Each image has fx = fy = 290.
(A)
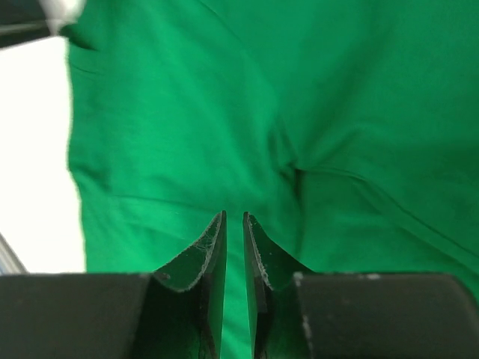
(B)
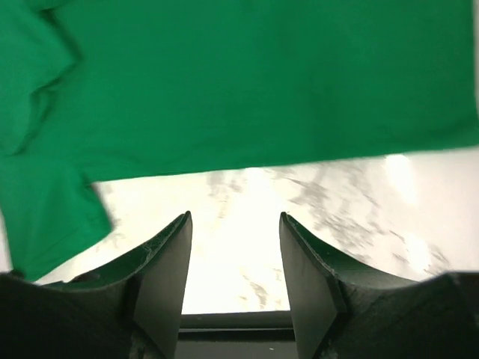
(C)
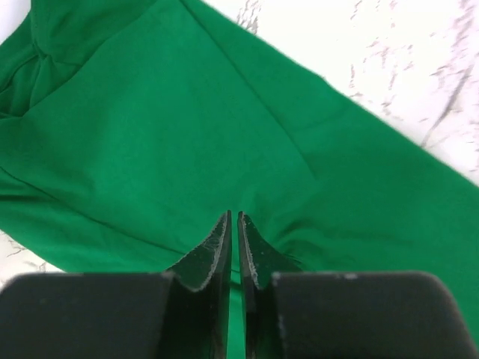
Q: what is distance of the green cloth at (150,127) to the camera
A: around 202 millimeters
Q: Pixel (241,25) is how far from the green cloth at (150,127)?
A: around 96 millimeters
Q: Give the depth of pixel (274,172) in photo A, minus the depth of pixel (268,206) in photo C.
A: -43 millimeters
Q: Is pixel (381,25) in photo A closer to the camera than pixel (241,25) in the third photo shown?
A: yes
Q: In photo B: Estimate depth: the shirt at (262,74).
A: around 249 millimeters
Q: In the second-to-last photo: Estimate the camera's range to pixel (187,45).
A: around 265 millimeters
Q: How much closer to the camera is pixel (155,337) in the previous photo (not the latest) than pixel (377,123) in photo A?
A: 40 millimeters
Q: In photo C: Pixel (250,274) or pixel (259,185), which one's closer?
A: pixel (250,274)
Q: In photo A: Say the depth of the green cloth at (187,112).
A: around 190 millimeters
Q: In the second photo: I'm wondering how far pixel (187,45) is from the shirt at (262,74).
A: around 75 millimeters
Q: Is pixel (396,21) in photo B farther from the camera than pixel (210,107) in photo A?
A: yes
